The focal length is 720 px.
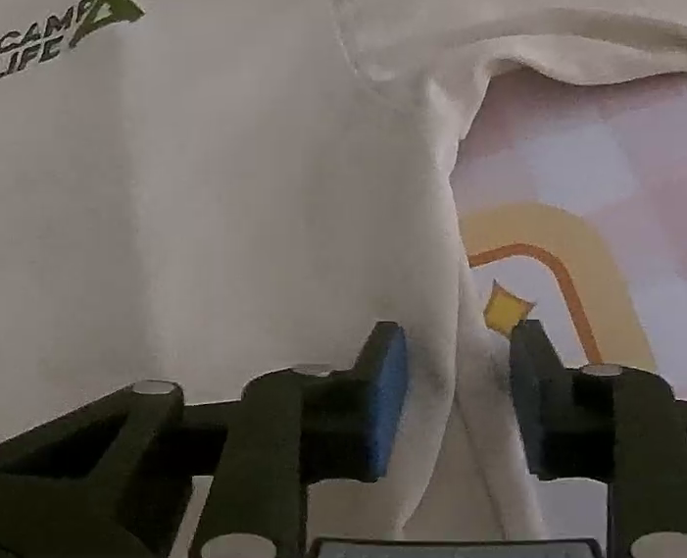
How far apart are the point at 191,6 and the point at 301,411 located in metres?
0.200

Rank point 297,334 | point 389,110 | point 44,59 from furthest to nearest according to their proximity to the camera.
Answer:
point 44,59 → point 389,110 → point 297,334

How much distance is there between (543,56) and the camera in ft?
0.618

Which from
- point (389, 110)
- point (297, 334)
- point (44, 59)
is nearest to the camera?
point (297, 334)

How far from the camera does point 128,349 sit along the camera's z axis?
187 mm

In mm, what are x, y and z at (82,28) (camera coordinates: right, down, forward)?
(-102, -91, 257)

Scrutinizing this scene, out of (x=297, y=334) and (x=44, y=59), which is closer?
(x=297, y=334)

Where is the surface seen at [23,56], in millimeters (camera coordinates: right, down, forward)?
(-129, -82, 261)

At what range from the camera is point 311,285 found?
7.21 inches

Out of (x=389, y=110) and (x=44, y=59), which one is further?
(x=44, y=59)

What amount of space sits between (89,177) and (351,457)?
15.7 cm

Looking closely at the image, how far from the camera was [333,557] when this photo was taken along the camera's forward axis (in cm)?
6.1

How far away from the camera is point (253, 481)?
7.4 centimetres

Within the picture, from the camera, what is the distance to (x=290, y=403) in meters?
0.091

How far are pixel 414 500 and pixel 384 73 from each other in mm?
125

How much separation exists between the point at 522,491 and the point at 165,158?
0.453ft

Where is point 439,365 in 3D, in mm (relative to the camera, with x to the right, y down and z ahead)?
(21, 19, 163)

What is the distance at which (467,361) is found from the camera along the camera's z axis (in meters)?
0.169

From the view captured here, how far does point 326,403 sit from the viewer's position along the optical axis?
9.8 cm

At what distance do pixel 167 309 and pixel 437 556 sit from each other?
0.463ft

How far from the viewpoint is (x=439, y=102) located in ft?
0.609

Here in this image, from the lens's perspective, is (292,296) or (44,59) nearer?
(292,296)

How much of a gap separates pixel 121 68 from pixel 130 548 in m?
0.210
